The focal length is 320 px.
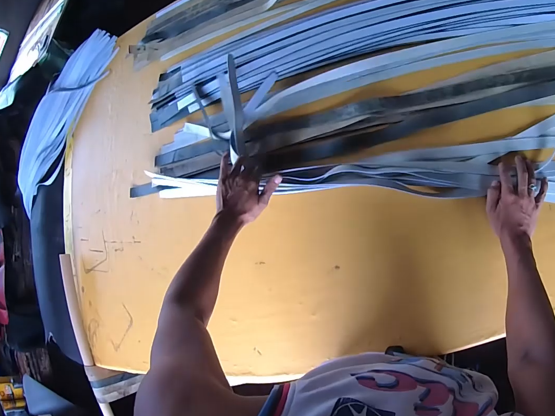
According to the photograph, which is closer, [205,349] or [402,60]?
[205,349]

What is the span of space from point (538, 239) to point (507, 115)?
0.831 feet

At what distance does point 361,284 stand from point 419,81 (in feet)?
1.39

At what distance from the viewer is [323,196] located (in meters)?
0.62

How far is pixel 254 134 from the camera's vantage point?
28.48 inches

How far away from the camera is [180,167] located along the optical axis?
31.16 inches

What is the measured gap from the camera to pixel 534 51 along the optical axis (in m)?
0.46

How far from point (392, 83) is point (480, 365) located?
76.2 centimetres

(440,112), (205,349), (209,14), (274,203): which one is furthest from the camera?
(209,14)

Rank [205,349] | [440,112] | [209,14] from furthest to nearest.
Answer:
[209,14] > [440,112] > [205,349]

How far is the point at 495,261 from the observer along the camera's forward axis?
0.49 metres

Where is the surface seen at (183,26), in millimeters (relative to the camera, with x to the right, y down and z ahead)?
(-331, -559, 884)

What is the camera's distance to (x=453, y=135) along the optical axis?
0.53 metres

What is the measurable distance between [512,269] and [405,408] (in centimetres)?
33.9

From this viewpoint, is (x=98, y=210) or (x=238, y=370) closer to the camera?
(x=238, y=370)

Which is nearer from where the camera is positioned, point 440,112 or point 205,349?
point 205,349

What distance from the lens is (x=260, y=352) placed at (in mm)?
661

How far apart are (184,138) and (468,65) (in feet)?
2.27

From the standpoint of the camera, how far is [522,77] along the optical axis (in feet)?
1.57

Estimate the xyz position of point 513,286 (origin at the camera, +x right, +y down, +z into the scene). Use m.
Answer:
(0.357, 0.133, 0.392)

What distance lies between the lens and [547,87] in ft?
1.49

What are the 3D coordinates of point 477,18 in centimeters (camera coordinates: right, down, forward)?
(41.0, -41.3, 50.5)

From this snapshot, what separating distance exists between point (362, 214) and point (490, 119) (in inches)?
12.49
